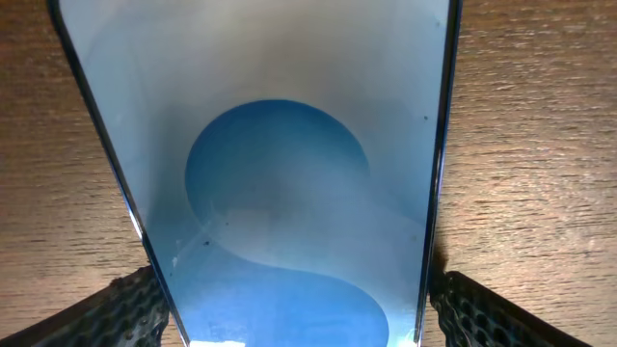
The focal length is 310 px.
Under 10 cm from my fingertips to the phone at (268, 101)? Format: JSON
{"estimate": true}
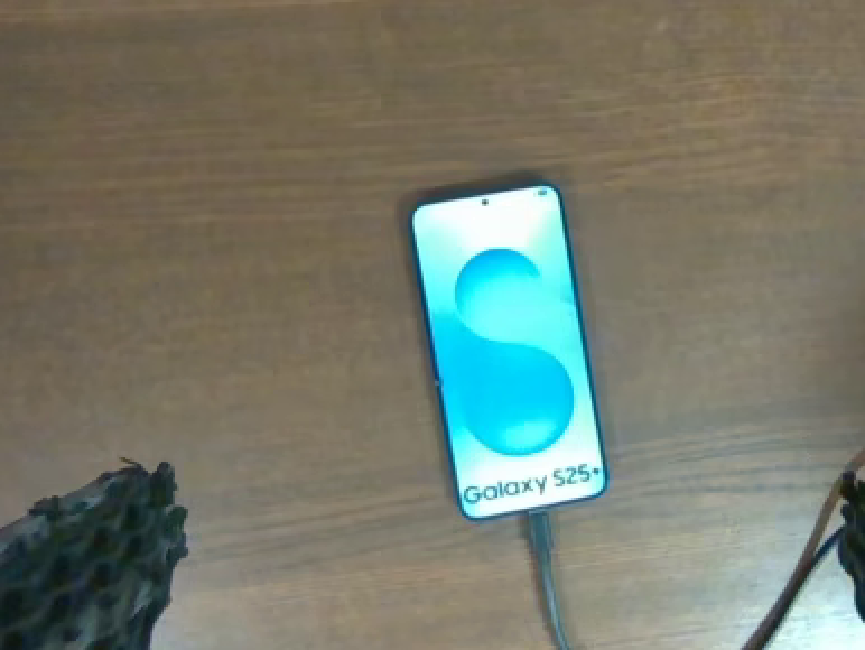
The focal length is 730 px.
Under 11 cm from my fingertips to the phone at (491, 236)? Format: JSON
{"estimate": false}
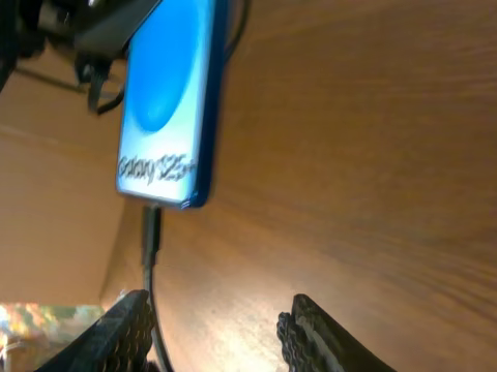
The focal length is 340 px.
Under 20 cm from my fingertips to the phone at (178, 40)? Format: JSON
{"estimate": true}
